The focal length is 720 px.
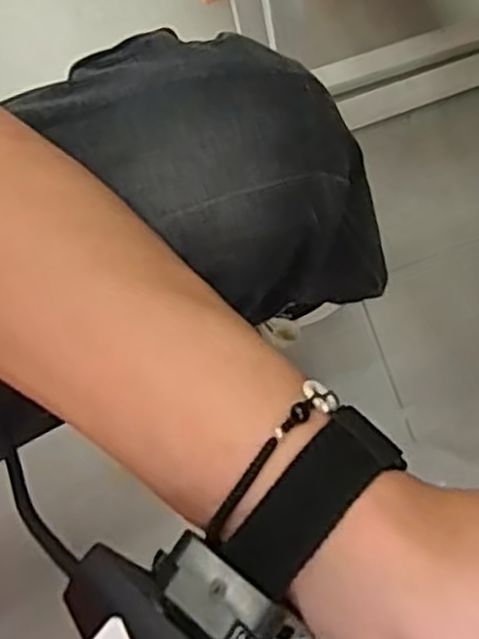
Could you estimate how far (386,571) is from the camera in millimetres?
208

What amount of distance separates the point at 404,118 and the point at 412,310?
24.5 cm

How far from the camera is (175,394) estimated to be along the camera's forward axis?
0.786 ft

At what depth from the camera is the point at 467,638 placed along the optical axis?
0.202m

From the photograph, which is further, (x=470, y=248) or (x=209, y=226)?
(x=470, y=248)

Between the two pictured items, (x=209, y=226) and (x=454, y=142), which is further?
(x=454, y=142)

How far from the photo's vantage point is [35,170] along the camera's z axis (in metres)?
0.266

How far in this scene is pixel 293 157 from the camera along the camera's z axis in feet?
0.983

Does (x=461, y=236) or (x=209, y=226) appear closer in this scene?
(x=209, y=226)

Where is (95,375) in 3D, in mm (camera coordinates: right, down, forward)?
(-45, 15, 251)

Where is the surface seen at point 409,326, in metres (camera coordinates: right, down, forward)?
(0.200, 0.003, 0.844)

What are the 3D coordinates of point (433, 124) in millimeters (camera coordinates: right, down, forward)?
(248, -249, 868)

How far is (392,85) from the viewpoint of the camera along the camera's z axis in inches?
33.26

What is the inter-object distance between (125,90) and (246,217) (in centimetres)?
7.8

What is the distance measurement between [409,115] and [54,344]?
2.383 ft

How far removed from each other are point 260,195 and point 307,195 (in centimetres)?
2.2

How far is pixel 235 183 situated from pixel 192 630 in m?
0.160

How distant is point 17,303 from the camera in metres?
0.261

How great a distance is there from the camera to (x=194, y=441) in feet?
0.772

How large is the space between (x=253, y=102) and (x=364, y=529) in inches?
6.90

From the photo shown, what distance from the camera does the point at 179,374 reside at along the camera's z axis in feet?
0.786
